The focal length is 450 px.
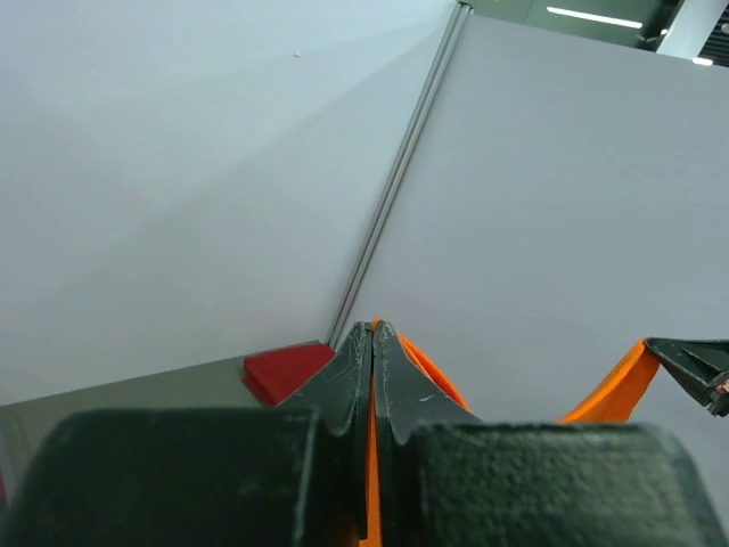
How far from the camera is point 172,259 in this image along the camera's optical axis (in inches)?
33.39

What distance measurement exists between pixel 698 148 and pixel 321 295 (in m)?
0.883

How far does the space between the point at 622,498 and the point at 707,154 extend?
945 millimetres

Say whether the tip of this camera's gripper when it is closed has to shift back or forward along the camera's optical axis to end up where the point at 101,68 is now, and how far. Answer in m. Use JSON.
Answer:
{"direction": "forward", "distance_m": 0.465}

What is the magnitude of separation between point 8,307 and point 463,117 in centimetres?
96.6

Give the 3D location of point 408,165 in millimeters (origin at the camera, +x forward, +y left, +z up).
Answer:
(1155, -99, 281)

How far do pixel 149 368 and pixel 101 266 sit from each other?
284 millimetres

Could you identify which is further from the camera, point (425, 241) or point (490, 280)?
point (425, 241)

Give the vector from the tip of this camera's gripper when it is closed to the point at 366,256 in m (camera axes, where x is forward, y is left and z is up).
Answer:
(1.081, 0.012, 0.067)

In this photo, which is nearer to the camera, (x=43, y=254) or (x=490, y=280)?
(x=43, y=254)

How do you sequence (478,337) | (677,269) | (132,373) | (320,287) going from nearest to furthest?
(677,269) → (132,373) → (478,337) → (320,287)

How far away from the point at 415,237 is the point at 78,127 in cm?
75.0

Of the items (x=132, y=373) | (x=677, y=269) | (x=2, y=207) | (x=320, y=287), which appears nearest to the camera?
(x=2, y=207)

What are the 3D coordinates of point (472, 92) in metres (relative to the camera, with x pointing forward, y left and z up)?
(1.036, -0.238, 0.424)

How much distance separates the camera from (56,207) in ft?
2.186

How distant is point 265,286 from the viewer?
1057 millimetres

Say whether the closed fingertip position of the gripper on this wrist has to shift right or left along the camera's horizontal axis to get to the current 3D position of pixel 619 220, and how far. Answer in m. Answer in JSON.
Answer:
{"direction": "right", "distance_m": 0.472}

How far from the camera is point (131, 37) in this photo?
2.030 feet

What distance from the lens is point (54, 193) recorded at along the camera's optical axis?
0.654 metres

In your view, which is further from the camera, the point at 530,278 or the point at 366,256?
the point at 366,256

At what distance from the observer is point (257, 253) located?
0.986m

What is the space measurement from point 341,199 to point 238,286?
0.317 metres

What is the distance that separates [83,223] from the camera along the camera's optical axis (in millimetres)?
705

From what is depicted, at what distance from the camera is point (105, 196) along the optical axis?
70.6 centimetres

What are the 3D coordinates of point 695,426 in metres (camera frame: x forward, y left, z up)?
(0.785, -0.580, -0.272)

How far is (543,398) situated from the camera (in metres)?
0.938

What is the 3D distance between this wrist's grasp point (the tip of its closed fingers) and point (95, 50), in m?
0.668
